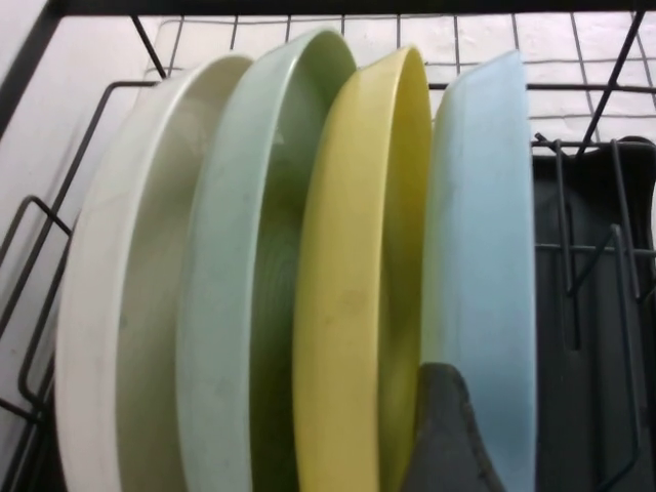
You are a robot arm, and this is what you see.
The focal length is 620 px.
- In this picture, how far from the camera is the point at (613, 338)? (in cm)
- about 30.9cm
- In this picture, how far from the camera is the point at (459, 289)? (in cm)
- about 12.3cm
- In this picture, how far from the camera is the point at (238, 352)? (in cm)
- about 13.0cm
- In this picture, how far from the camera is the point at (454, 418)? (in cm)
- about 9.0cm
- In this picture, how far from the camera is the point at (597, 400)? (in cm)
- about 29.4cm
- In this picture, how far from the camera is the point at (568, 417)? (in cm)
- about 29.0cm
